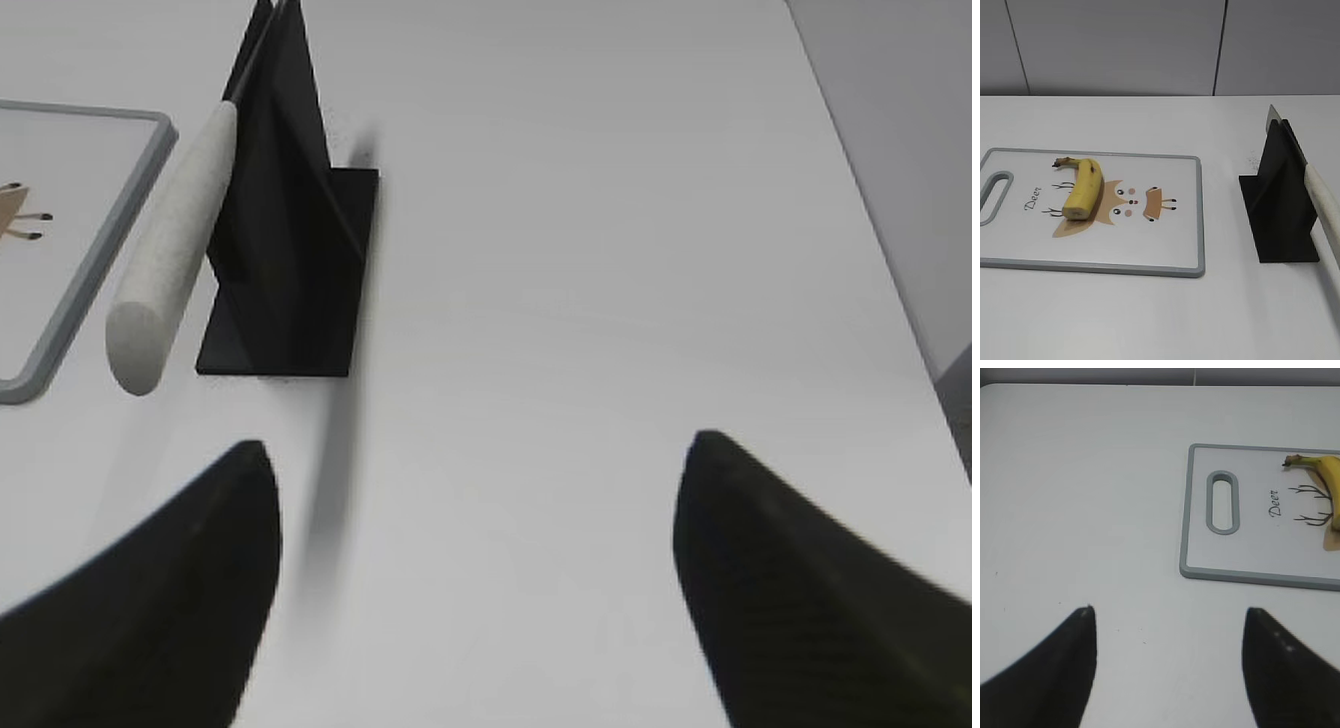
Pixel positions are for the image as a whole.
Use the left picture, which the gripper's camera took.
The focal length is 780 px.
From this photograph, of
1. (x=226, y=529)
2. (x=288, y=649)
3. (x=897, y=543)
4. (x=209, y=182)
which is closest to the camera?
(x=226, y=529)

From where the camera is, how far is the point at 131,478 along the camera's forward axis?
38.0 cm

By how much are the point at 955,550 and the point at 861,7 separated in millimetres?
355

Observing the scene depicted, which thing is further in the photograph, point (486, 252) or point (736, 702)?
point (486, 252)

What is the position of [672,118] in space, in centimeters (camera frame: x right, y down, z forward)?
(13.1, -17.1, 54.1)

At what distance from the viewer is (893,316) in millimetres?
446

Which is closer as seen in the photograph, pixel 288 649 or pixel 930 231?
pixel 288 649

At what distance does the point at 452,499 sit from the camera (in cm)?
37.7

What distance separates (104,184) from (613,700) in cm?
41.0

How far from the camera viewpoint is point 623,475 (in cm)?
38.7

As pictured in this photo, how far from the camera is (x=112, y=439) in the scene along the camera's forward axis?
0.391 m

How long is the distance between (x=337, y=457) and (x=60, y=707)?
1.083ft

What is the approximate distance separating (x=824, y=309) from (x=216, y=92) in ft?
1.382

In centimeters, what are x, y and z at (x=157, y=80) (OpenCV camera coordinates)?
(-23.0, -19.9, 54.8)

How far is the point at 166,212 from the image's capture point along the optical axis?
0.897ft

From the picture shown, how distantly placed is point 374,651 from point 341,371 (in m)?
0.144

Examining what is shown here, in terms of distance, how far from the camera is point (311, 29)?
58.9cm

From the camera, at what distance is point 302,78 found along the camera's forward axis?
412 mm

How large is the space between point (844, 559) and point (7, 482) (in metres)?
0.397

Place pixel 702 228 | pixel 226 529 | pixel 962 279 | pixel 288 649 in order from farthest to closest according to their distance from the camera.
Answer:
pixel 702 228 > pixel 962 279 > pixel 288 649 > pixel 226 529

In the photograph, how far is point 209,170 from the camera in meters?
0.295

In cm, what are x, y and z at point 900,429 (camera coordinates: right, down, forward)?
(21.2, 3.3, 40.5)

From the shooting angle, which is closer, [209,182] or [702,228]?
[209,182]
